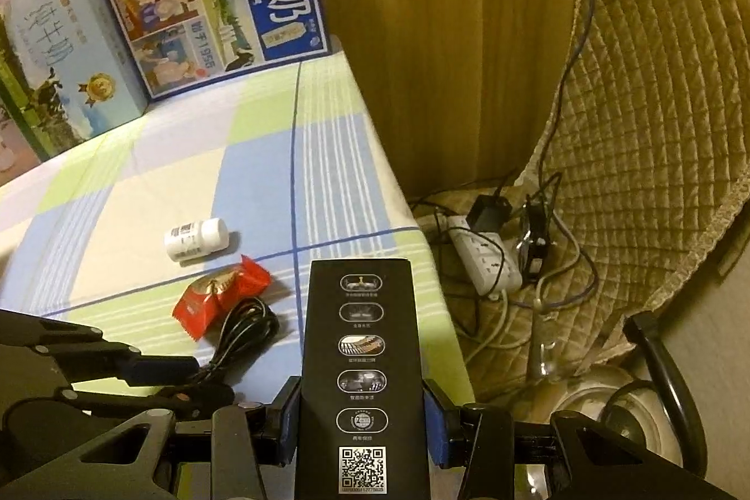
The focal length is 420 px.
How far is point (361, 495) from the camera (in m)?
0.11
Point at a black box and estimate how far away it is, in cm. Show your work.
Location: (360, 348)
Opposite edges: (302, 381), (421, 380)
Size in pixels = √((421 − 302)² + (381 − 380)²) = 119 px
Real size ≈ 3.8 cm
Distance from the camera = focal length × real size ÷ size in pixels = 420 × 3.8 ÷ 119 = 13.4 cm
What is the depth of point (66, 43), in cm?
37.7
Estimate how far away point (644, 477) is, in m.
0.06
